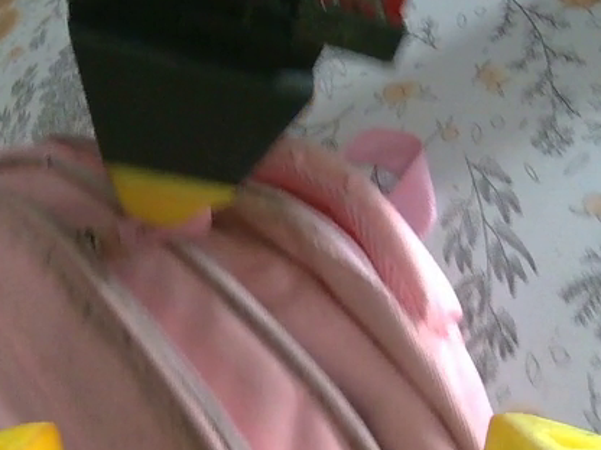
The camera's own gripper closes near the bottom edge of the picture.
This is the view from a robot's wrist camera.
required lateral move for the pink strap seen at x=393, y=150: Right.
the soft pink student bag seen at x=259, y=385 horizontal offset from tool tip: Left by 0.3 centimetres.
the pink strap seen at x=393, y=150 ahead of fingertips along the gripper's pointing direction: 19.7 centimetres.
